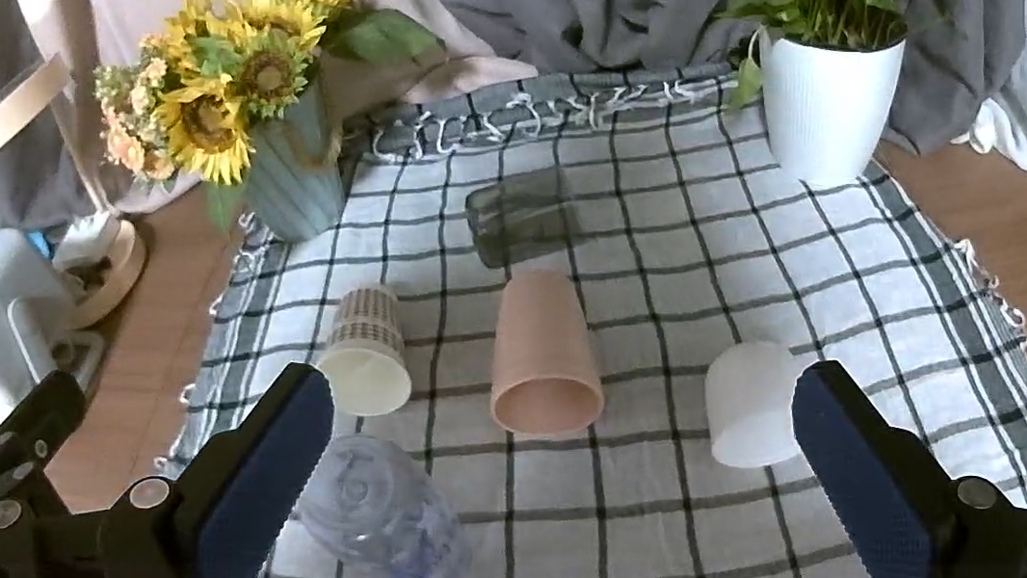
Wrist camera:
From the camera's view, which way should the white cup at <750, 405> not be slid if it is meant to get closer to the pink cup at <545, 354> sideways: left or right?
Right.
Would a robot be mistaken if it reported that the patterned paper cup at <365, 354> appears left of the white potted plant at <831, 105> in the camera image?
No.
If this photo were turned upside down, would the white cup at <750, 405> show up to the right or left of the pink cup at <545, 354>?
Left.
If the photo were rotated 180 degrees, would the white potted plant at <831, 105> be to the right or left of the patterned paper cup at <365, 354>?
Left.
